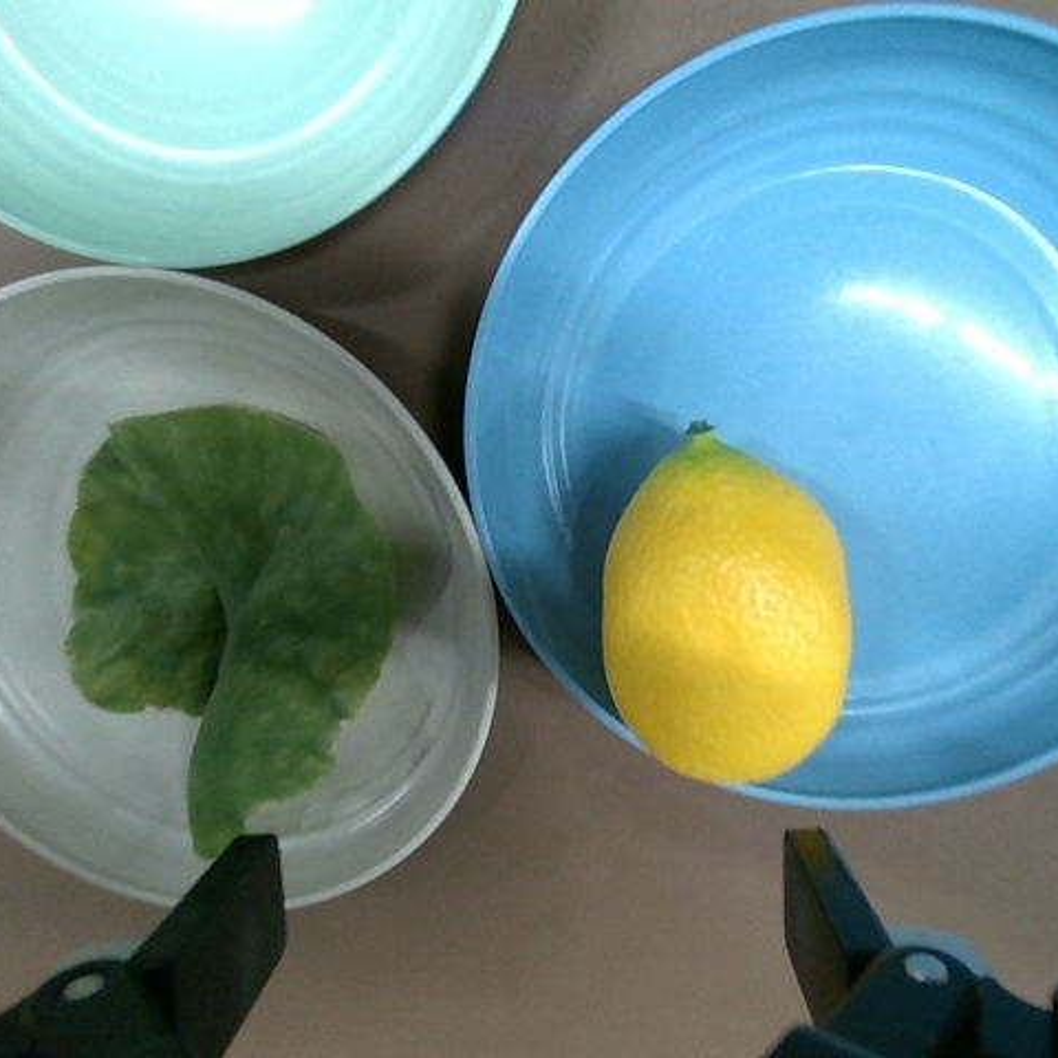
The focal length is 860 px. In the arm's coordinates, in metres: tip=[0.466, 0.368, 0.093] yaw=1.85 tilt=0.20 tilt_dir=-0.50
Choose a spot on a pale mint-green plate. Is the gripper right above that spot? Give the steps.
Pale mint-green plate: pixel (177, 133)
Where the gripper would land: (587, 681)
Error right in the picture ≈ -0.110 m
Error up in the picture ≈ 0.146 m
Picture right, in the arm's axes = (cos(yaw), sin(yaw)) = (cos(1.85), sin(1.85)) = (-0.276, 0.961)
Picture up, in the arm's axes = (-sin(yaw), cos(yaw)) = (-0.961, -0.276)
Move = error right * picture right + error up * picture up = -0.110 * (-0.276, 0.961) + 0.146 * (-0.961, -0.276) = (-0.110, -0.146) m
New position = tip + move = (0.466, 0.368) + (-0.110, -0.146) = (0.356, 0.222) m
Distance to move = sqrt((-0.110)^2 + (-0.146)^2) = 0.183 m
Lined up (within 0.02 m)? 0.183 >= 0.02, so no
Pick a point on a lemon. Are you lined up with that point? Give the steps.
Lemon: pixel (726, 605)
Where the gripper would land: (587, 681)
Error right in the picture ≈ 0.036 m
Error up in the picture ≈ 0.035 m
Picture right, in the arm's axes = (cos(yaw), sin(yaw)) = (cos(1.85), sin(1.85)) = (-0.276, 0.961)
Picture up, in the arm's axes = (-sin(yaw), cos(yaw)) = (-0.961, -0.276)
Move = error right * picture right + error up * picture up = 0.036 * (-0.276, 0.961) + 0.035 * (-0.961, -0.276) = (-0.044, 0.025) m
New position = tip + move = (0.466, 0.368) + (-0.044, 0.025) = (0.422, 0.393) m
Distance to move = sqrt((-0.044)^2 + 0.025^2) = 0.051 m
Lined up (within 0.02 m)? 0.051 >= 0.02, so no
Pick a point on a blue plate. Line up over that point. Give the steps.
Blue plate: pixel (946, 263)
Where the gripper would land: (587, 681)
Error right in the picture ≈ 0.090 m
Error up in the picture ≈ 0.110 m
Picture right, in the arm's axes = (cos(yaw), sin(yaw)) = (cos(1.85), sin(1.85)) = (-0.276, 0.961)
Picture up, in the arm's axes = (-sin(yaw), cos(yaw)) = (-0.961, -0.276)
Move = error right * picture right + error up * picture up = 0.090 * (-0.276, 0.961) + 0.110 * (-0.961, -0.276) = (-0.131, 0.056) m
New position = tip + move = (0.466, 0.368) + (-0.131, 0.056) = (0.335, 0.424) m
Distance to move = sqrt((-0.131)^2 + 0.056^2) = 0.142 m
Lined up before the move (within 0.02 m)? 0.142 >= 0.02, so no
